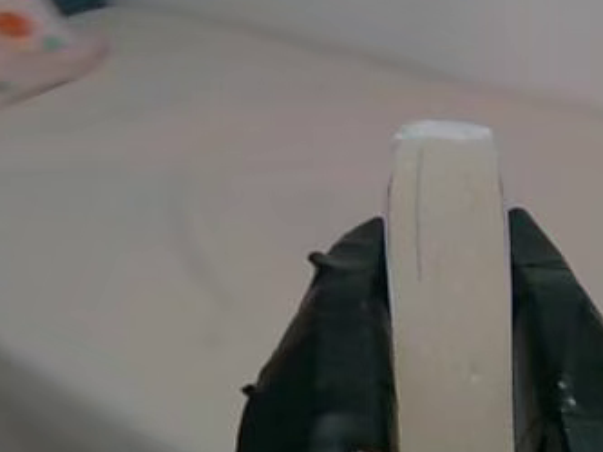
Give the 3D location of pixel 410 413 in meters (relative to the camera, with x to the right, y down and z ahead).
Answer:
(0.011, 0.018, 0.074)

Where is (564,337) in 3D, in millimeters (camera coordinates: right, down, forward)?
(25, 11, 70)

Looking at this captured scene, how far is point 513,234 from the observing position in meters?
0.087

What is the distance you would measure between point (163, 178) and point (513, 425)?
2.876 ft

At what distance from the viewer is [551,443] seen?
6.3cm

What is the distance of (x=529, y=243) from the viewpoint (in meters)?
0.086

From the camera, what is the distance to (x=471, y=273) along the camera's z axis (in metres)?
0.081

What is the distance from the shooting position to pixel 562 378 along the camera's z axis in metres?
0.066

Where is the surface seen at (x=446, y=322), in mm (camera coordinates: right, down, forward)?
(15, 10, 78)

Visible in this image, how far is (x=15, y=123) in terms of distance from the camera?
3.490 ft

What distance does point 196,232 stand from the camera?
2.734 feet

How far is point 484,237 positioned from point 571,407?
2.4 centimetres

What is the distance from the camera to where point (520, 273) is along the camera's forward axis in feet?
0.264

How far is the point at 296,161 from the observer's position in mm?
951
